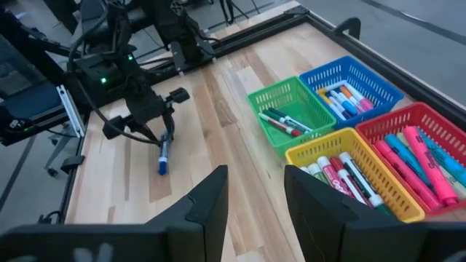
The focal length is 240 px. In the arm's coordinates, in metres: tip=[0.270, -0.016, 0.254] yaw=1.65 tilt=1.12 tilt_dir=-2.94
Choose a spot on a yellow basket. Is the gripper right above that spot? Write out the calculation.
Yellow basket: pixel (344, 140)
Where the gripper would land: below the image
Offset right in the image ≈ 0.113 m
Offset up in the image ≈ 0.182 m
Image right, in the arm's axes = (cos(yaw), sin(yaw)) = (cos(1.65), sin(1.65)) = (-0.079, 0.997)
Image up, in the arm's axes = (-sin(yaw), cos(yaw)) = (-0.997, -0.079)
Move = offset right * image right + offset up * image up = 0.113 * (-0.079, 0.997) + 0.182 * (-0.997, -0.079) = (-0.190, 0.098) m
Goal = tip + move = (0.270, -0.016) + (-0.190, 0.098) = (0.080, 0.082) m
Length of the move = sqrt((-0.190)^2 + 0.098^2) = 0.214 m
Lined up (within 0.02 m)? 0.214 >= 0.02, so no
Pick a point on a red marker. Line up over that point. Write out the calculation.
Red marker: pixel (284, 127)
Where the gripper would land: below the image
Offset right in the image ≈ 0.026 m
Offset up in the image ≈ 0.256 m
Image right, in the arm's axes = (cos(yaw), sin(yaw)) = (cos(1.65), sin(1.65)) = (-0.079, 0.997)
Image up, in the arm's axes = (-sin(yaw), cos(yaw)) = (-0.997, -0.079)
Move = offset right * image right + offset up * image up = 0.026 * (-0.079, 0.997) + 0.256 * (-0.997, -0.079) = (-0.257, 0.006) m
Goal = tip + move = (0.270, -0.016) + (-0.257, 0.006) = (0.013, -0.010) m
Length of the move = sqrt((-0.257)^2 + 0.006^2) = 0.257 m
Lined up before moving (within 0.02 m)? 0.257 >= 0.02, so no
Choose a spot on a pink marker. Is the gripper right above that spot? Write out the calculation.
Pink marker: pixel (429, 164)
Where the gripper would land: below the image
Offset right in the image ≈ 0.207 m
Offset up in the image ≈ 0.124 m
Image right, in the arm's axes = (cos(yaw), sin(yaw)) = (cos(1.65), sin(1.65)) = (-0.079, 0.997)
Image up, in the arm's axes = (-sin(yaw), cos(yaw)) = (-0.997, -0.079)
Move = offset right * image right + offset up * image up = 0.207 * (-0.079, 0.997) + 0.124 * (-0.997, -0.079) = (-0.140, 0.197) m
Goal = tip + move = (0.270, -0.016) + (-0.140, 0.197) = (0.130, 0.181) m
Length of the move = sqrt((-0.140)^2 + 0.197^2) = 0.242 m
Lined up (within 0.02 m)? 0.242 >= 0.02, so no
